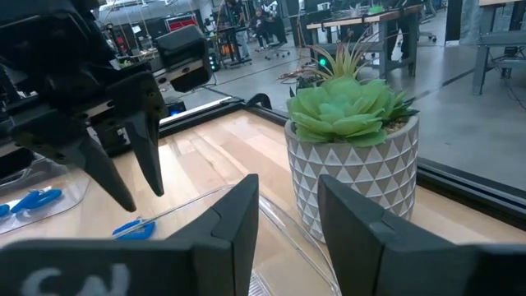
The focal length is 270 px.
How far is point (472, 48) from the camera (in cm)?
394.1
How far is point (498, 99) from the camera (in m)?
2.38
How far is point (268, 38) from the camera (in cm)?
441.7
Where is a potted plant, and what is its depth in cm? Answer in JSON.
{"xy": [351, 127], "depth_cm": 21.0}
